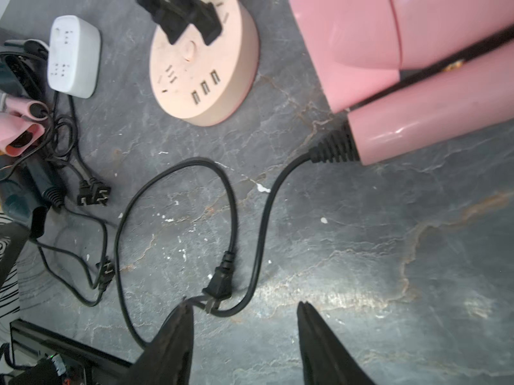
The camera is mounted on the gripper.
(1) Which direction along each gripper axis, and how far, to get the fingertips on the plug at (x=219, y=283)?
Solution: 1.0 in to the left / 2.6 in down / 2.9 in forward
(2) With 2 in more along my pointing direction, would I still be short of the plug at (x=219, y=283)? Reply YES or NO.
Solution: YES
